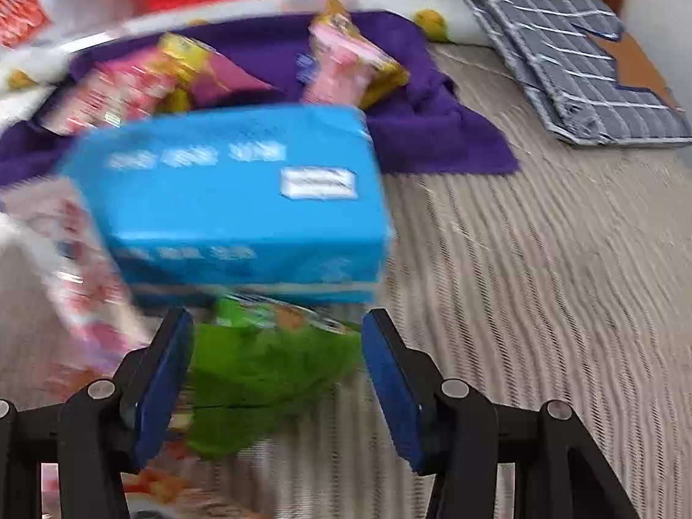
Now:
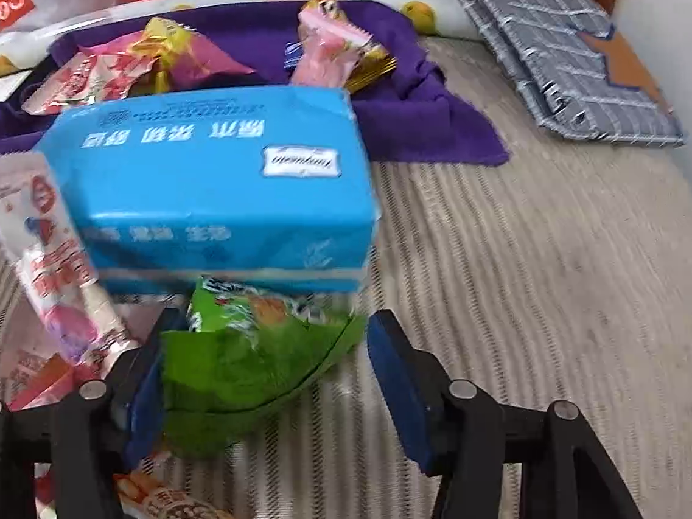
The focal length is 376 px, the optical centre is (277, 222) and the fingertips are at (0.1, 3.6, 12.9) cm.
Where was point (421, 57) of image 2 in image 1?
[432, 68]
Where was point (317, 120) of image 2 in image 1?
[335, 140]
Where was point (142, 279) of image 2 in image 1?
[169, 294]
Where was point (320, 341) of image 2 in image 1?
[336, 348]
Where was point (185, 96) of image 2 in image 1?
[205, 116]
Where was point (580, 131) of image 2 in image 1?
[590, 137]
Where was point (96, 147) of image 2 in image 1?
[121, 170]
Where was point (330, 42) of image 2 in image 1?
[344, 59]
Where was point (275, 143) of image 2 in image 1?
[295, 165]
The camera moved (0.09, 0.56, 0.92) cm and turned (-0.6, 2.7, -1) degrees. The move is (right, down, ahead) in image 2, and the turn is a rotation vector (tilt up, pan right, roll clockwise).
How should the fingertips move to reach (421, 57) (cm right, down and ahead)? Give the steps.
Same point in image 1: (432, 68)
Lens distortion: too large to triangulate
Depth by eye ≈ 22.2 cm
Right of the camera ≈ 9.7 cm
Down from the camera ≈ -11.1 cm
From the fingertips = (right, down, depth) − fingertips = (9.7, -11.1, 22.2) − (0.1, 3.6, 12.9) = (9.6, -14.7, 9.3) cm
Between the fingers? no
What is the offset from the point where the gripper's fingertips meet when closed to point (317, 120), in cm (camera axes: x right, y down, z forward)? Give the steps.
Same point in image 1: (335, 140)
Lens distortion: too large to triangulate
Depth by eye ≈ 14.6 cm
Right of the camera = (x − centre x) × depth ÷ focal length = (317 − 277) × 14.6 ÷ 376 = 1.6 cm
Down from the camera = (y − centre y) × depth ÷ focal length = (120 − 222) × 14.6 ÷ 376 = -4.0 cm
From the fingertips = (right, down, depth) − fingertips = (1.6, -4.0, 14.6) − (0.1, 3.6, 12.9) = (1.5, -7.6, 1.7) cm
Between the fingers? no
